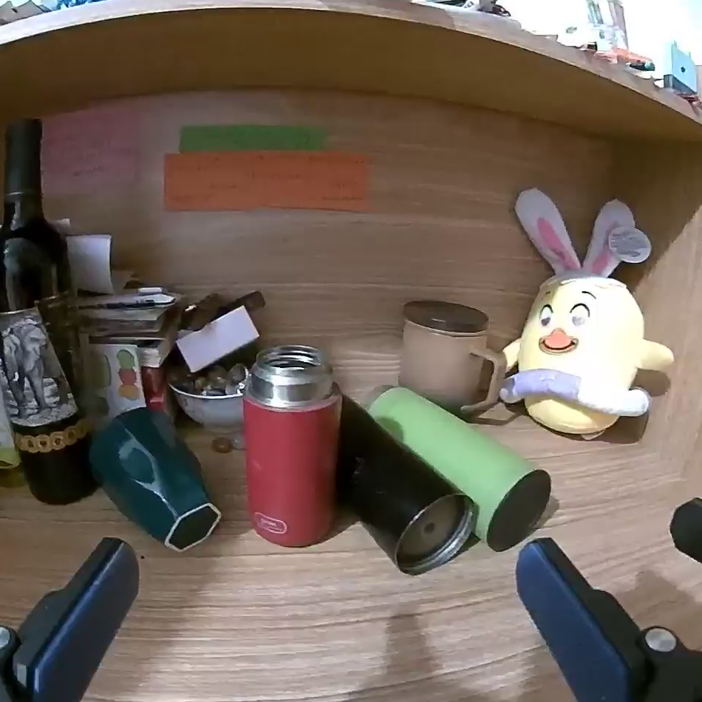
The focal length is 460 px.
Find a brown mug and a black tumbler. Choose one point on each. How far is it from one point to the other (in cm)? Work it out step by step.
Brown mug: pixel (444, 341), depth ~ 43.3 cm
Black tumbler: pixel (411, 510), depth ~ 26.3 cm
Difference in the image plane ~ 14.5 cm
Depth difference = 43.3 - 26.3 = 17.0 cm
Distance = sqrt(difference in the image plane**2 + depth difference**2) = sqrt(14.5**2 + 17.0**2) = 22.3 cm
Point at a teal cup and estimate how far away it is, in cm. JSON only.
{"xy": [144, 467], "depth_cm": 28.4}
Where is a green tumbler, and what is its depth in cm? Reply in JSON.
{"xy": [505, 488], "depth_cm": 28.0}
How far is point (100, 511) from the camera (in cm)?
32.2
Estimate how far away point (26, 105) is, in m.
0.289
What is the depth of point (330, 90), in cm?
37.4
